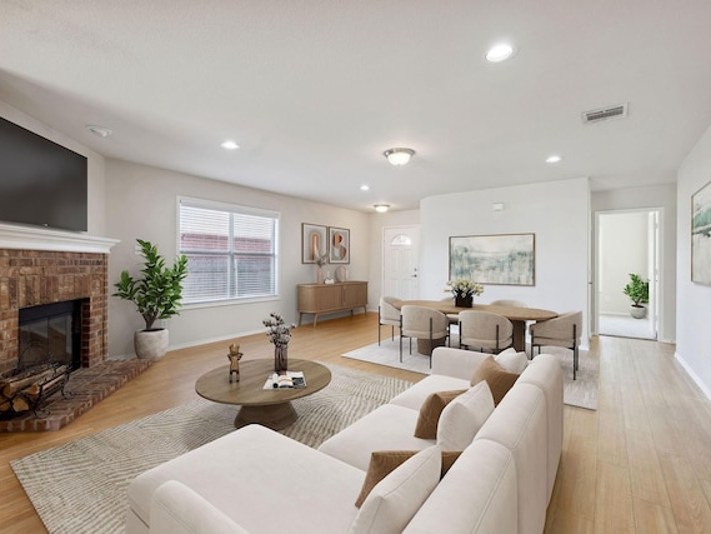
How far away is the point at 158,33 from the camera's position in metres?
2.03

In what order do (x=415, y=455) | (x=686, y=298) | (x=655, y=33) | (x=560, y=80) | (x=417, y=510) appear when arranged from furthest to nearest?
(x=686, y=298) → (x=560, y=80) → (x=655, y=33) → (x=415, y=455) → (x=417, y=510)

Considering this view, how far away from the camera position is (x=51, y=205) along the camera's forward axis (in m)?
3.42

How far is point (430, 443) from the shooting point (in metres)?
1.70

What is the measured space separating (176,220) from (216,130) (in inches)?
86.8

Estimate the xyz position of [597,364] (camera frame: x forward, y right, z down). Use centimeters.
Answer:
(447, 304, 122)

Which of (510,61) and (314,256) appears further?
(314,256)

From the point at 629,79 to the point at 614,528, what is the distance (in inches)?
110

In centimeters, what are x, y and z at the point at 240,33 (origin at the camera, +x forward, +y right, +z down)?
(203, -66, -133)

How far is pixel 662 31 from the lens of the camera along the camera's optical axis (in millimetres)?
1987

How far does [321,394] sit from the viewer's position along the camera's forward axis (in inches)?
135

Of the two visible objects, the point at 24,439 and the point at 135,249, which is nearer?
the point at 24,439

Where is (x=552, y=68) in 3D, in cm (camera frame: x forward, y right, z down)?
(235, 131, -131)

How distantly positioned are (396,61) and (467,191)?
14.5 ft

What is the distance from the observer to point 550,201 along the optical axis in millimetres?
5588

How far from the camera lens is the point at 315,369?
10.3ft

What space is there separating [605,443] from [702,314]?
2.12 m

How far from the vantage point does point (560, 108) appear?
9.73ft

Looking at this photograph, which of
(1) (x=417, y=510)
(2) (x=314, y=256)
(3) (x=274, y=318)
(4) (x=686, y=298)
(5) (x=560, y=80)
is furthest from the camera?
(2) (x=314, y=256)

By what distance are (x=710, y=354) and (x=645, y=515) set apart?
2419mm

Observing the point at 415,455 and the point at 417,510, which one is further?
the point at 415,455

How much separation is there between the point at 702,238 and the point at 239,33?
4399mm

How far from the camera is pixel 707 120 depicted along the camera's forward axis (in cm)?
322
